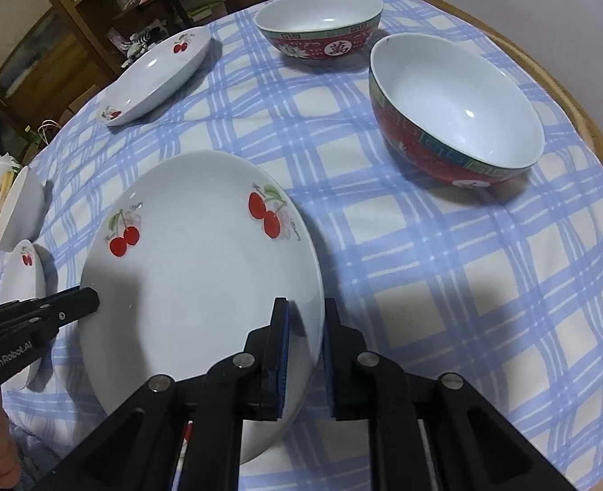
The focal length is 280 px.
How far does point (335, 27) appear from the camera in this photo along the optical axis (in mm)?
150

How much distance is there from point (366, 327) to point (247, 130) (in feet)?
0.50

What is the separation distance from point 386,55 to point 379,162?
0.07 metres

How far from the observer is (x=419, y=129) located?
0.10m

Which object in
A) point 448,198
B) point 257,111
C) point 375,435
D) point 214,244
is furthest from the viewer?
point 257,111

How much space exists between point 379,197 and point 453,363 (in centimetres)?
9.5

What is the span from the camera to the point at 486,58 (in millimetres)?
187

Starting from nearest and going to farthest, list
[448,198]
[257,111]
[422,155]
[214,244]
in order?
[422,155], [448,198], [214,244], [257,111]

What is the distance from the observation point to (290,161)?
17.2cm

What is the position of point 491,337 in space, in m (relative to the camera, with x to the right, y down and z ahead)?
(0.094, 0.046, 0.108)

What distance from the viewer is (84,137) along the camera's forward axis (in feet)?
0.94

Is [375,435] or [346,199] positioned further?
[346,199]

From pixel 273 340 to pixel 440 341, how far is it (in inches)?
3.13

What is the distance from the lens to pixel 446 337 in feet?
0.37

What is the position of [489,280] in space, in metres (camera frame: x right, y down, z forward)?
(0.097, 0.019, 0.118)

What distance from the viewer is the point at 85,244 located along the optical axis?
0.20 metres

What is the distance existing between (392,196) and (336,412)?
11.5 cm

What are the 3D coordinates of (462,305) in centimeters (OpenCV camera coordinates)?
(7.9, 3.0, 11.7)

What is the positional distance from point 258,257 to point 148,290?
0.09 meters

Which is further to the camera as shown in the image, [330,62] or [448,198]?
[330,62]

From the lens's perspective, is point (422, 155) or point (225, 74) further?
point (225, 74)

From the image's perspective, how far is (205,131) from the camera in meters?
0.19

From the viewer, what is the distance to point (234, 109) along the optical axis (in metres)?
0.20
